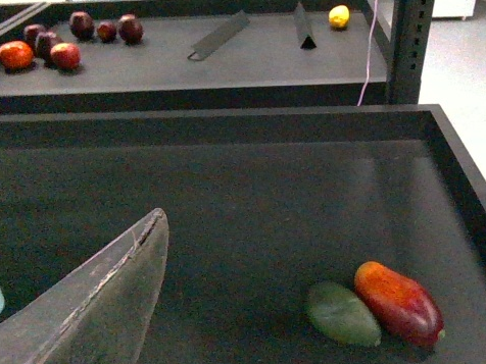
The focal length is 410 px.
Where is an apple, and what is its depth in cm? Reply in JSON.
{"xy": [66, 54], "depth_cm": 113.9}
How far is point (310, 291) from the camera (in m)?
0.51
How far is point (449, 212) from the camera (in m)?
0.67
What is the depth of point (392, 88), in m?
0.84
